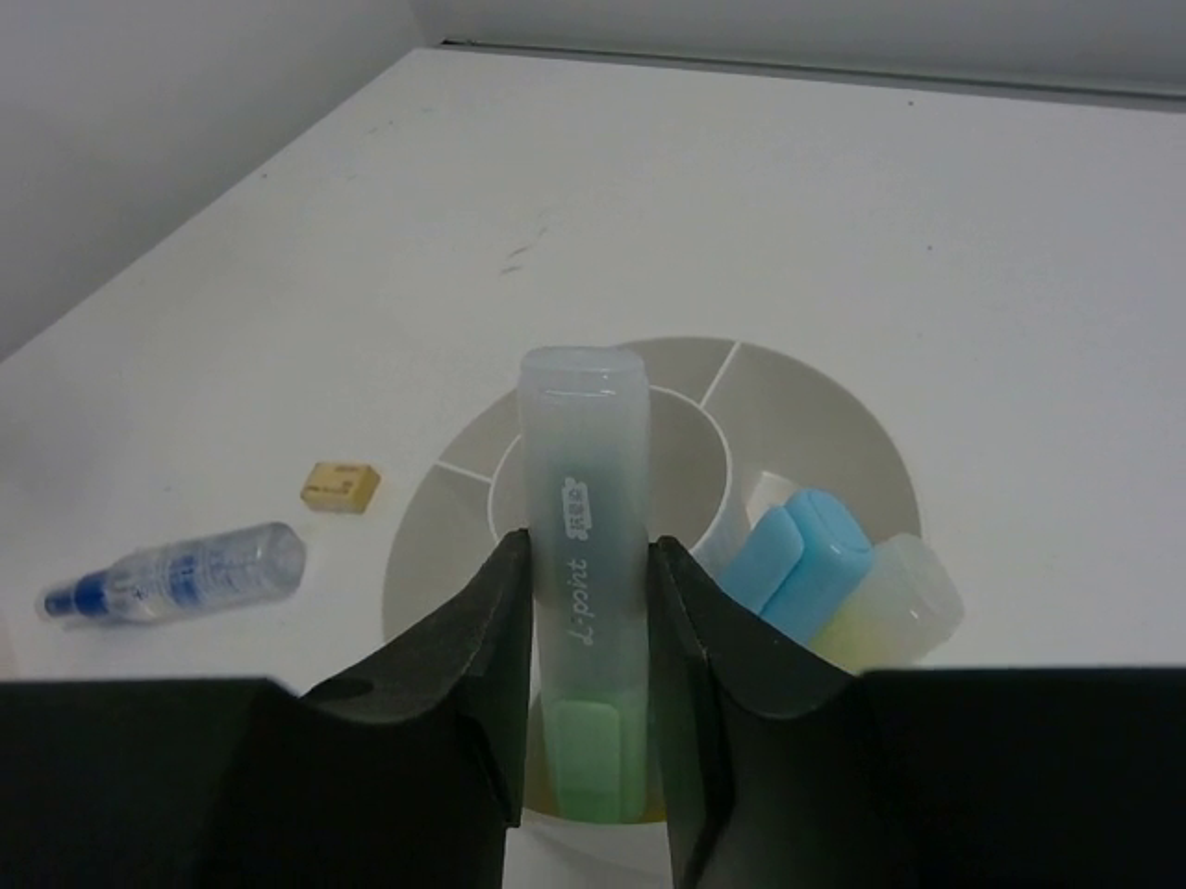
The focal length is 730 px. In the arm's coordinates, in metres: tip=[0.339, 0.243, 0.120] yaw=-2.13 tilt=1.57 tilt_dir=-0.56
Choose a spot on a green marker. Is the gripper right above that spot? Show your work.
Green marker: at (582, 556)
Spot straight below the gripper: (592, 559)
Gap right in the picture: about 0.002 m
Gap up in the picture: about -0.007 m
Picture right, in the arm's axes = (cos(yaw), sin(yaw)) = (cos(-2.13), sin(-2.13)) = (-0.531, -0.848)
Picture up, in the arm's axes = (-sin(yaw), cos(yaw)) = (0.848, -0.531)
Move = gap right * picture right + gap up * picture up = 0.002 * (-0.531, -0.848) + (-0.007) * (0.848, -0.531) = (-0.007, 0.002) m
New position = tip + move = (0.339, 0.243) + (-0.007, 0.002) = (0.332, 0.245) m
Length of the move = sqrt((-0.007)^2 + 0.002^2) = 0.007 m
Lined up (within 0.02 m)? 0.007 < 0.02, so yes
